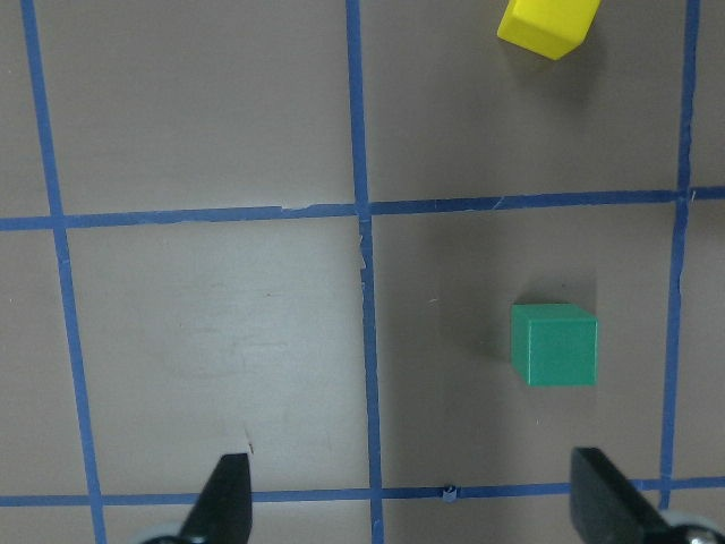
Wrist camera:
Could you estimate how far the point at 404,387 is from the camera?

428 millimetres

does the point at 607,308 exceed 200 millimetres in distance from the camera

Yes

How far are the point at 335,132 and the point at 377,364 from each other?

185 millimetres

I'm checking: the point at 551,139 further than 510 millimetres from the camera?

No

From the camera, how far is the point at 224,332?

423 millimetres

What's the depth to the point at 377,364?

425 millimetres

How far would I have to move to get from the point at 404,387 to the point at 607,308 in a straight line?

172 millimetres

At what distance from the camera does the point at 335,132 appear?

395 millimetres

